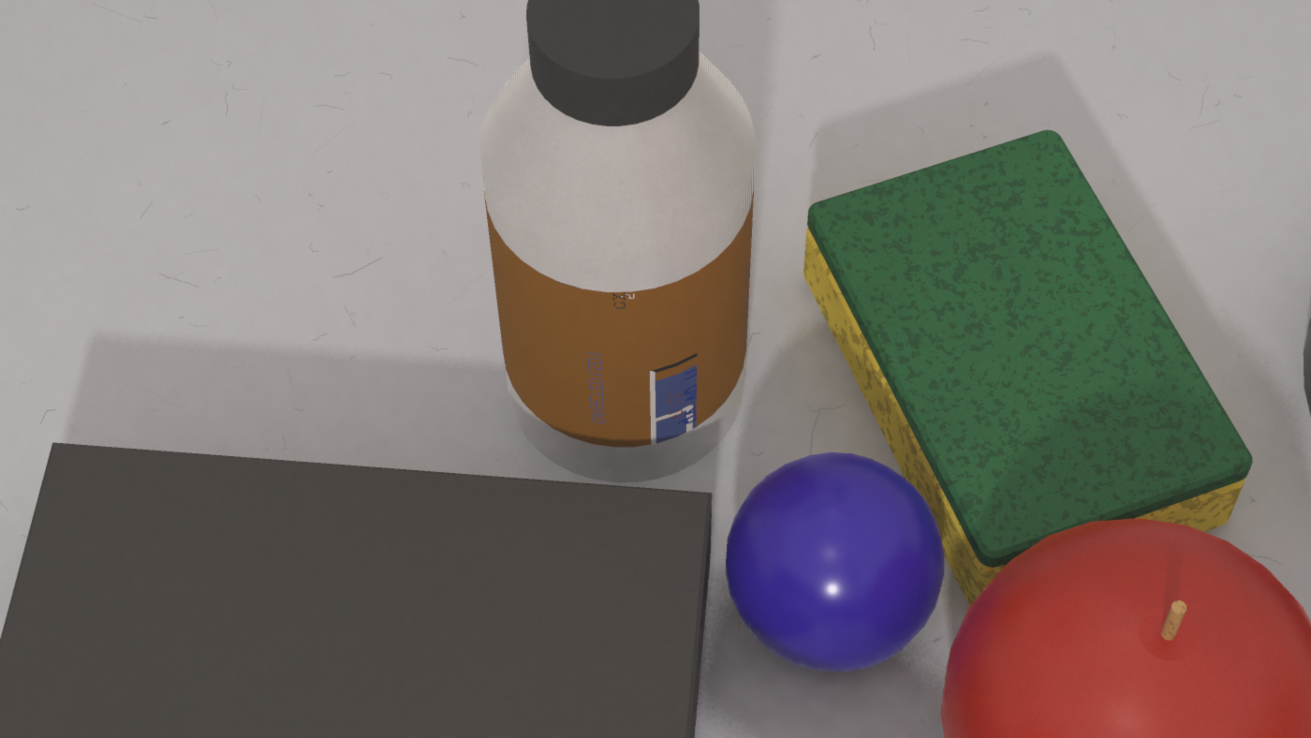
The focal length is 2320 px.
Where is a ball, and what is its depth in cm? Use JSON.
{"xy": [834, 562], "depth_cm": 43.4}
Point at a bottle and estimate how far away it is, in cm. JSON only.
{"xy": [620, 237], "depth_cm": 41.7}
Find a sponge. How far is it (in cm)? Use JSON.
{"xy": [1018, 355], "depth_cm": 47.5}
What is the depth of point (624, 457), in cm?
48.0
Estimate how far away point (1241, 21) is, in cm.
55.5
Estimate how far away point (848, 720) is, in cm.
46.0
